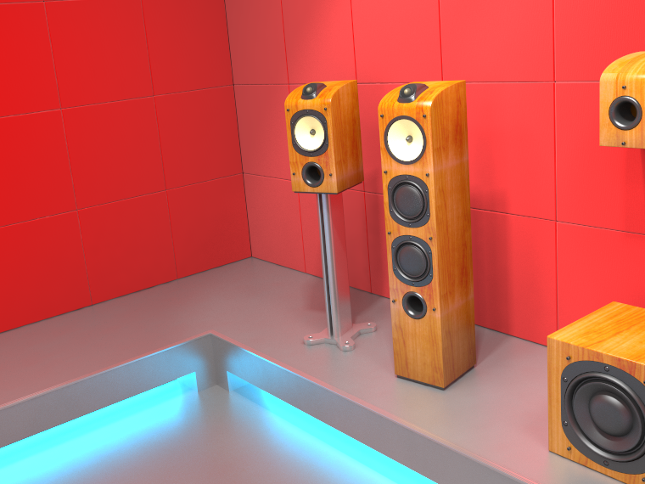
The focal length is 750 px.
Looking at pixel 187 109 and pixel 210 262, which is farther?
pixel 210 262

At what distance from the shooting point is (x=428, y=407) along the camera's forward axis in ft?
8.39

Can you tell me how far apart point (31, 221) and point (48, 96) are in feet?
1.96

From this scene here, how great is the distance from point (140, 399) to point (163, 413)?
19cm

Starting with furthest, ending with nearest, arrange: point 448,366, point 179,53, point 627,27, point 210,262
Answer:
1. point 210,262
2. point 179,53
3. point 448,366
4. point 627,27

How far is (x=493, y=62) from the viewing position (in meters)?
2.80

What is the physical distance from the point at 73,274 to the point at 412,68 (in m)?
1.93

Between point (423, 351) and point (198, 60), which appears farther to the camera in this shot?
point (198, 60)

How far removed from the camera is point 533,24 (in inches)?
104

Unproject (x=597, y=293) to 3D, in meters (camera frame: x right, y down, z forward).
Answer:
(0.96, 0.18, 2.72)

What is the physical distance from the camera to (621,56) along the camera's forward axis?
243cm

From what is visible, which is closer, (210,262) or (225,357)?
(225,357)

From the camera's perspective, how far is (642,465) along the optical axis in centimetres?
203

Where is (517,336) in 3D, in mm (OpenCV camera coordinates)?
(766, 372, 3039)

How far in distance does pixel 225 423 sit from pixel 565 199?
1567mm

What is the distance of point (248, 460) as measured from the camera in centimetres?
278

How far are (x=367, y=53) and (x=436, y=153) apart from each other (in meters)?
1.01

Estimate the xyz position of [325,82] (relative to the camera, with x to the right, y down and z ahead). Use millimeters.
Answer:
(12, -629, 2955)

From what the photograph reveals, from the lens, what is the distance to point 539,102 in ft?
8.86

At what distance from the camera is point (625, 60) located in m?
2.27

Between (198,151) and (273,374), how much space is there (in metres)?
1.54

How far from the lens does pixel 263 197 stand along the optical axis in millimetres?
4160

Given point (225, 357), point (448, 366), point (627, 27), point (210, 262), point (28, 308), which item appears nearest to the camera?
point (627, 27)
